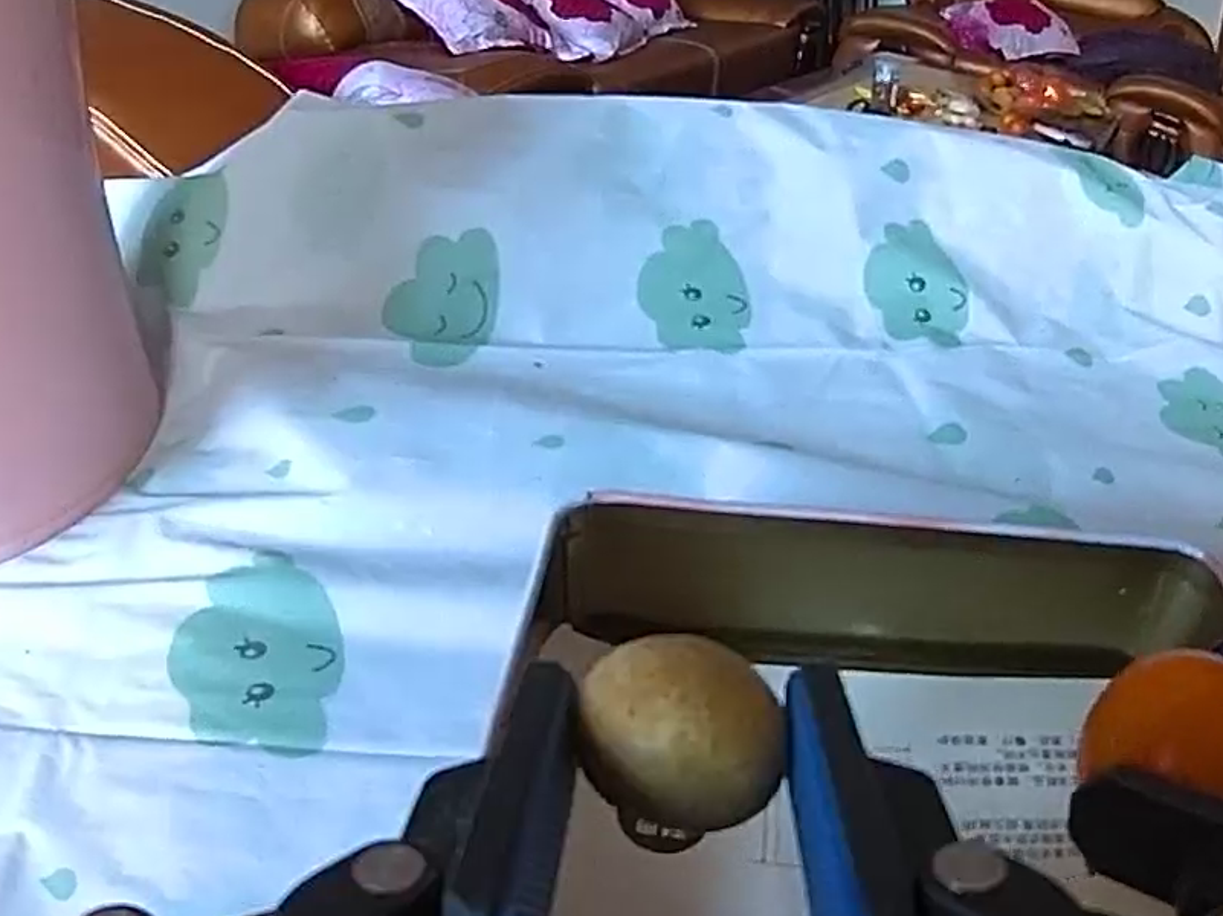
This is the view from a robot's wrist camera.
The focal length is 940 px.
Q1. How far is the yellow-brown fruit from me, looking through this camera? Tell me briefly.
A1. The depth is 10.5 cm.

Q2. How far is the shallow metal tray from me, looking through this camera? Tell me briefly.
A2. The depth is 20.4 cm.

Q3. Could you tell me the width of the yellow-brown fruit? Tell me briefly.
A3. 2.4 cm or so.

